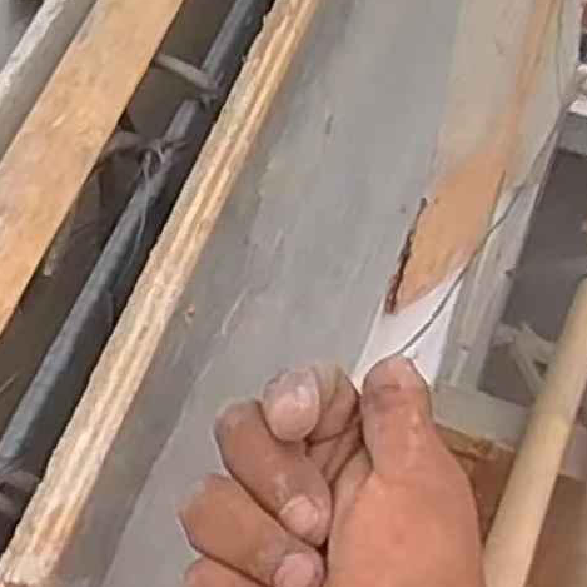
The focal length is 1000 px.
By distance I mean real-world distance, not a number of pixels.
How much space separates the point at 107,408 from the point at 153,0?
0.542 feet

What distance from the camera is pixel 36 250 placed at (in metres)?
0.354

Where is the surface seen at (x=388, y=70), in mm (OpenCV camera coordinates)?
(51, -121, 537)

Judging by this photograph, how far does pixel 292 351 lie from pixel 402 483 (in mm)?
223

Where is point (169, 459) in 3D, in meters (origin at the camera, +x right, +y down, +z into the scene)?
(-0.049, 0.065, 0.392)

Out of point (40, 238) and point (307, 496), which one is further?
point (40, 238)

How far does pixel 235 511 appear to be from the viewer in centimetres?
30.8

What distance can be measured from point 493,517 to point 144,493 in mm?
1544

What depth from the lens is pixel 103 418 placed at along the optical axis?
0.334 m

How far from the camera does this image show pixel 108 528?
1.163 ft

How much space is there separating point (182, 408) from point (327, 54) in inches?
6.35

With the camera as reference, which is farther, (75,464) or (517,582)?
(517,582)

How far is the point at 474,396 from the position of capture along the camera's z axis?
1997mm

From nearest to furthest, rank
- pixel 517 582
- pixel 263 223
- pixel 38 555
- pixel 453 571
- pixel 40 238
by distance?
1. pixel 453 571
2. pixel 38 555
3. pixel 40 238
4. pixel 263 223
5. pixel 517 582

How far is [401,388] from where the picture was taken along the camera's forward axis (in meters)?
0.328

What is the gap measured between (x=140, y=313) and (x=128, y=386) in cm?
2.6

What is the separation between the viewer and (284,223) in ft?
1.455

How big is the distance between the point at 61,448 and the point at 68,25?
18.2 cm

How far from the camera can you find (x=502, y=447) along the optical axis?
184.8 centimetres

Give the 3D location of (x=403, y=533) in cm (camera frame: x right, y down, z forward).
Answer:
(3.1, 6.8, 29.4)

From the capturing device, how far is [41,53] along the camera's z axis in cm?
40.2

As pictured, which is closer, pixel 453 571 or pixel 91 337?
pixel 453 571

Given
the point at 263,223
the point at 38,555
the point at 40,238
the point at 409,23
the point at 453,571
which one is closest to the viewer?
the point at 453,571
